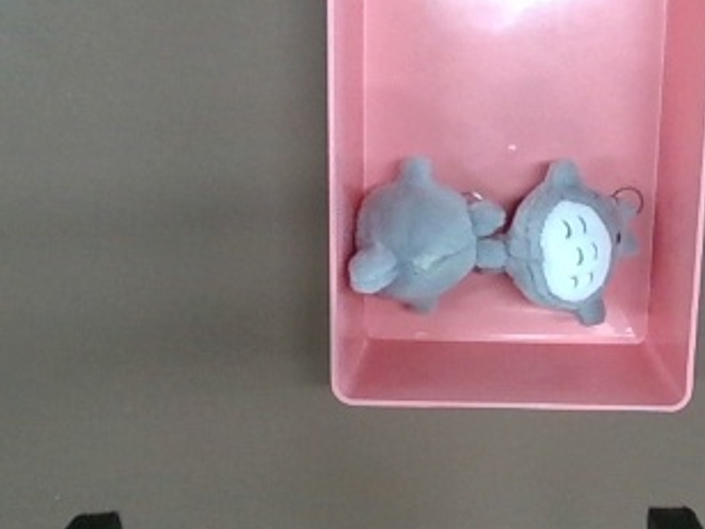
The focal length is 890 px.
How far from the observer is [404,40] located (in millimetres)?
635

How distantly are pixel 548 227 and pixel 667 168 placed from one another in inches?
4.19

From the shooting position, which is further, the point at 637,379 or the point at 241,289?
the point at 241,289

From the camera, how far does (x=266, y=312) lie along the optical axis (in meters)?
0.703

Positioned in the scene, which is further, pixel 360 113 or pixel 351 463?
pixel 351 463

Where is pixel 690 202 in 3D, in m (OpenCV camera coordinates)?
(0.225, -0.041, 0.568)

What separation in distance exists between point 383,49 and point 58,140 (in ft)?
0.837

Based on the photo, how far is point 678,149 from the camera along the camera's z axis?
0.591 metres

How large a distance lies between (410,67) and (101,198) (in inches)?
10.07

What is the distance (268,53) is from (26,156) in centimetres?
20.3

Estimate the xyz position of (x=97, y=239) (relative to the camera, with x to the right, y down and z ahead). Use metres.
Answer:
(-0.194, -0.021, 0.704)

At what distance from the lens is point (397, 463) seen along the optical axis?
724mm

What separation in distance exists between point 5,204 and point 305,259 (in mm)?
234

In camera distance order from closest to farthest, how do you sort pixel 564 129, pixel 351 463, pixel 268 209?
pixel 564 129
pixel 268 209
pixel 351 463

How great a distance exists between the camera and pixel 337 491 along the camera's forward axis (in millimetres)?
737

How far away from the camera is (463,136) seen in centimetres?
64.9

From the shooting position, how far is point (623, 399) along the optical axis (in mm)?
592

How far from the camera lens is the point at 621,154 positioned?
0.637 m

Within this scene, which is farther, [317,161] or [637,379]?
[317,161]

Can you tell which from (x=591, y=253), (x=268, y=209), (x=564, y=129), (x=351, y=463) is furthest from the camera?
(x=351, y=463)

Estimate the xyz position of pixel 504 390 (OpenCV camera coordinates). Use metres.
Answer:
(0.106, 0.086, 0.612)

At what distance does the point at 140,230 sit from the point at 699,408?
455mm

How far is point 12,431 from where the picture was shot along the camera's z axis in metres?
0.758
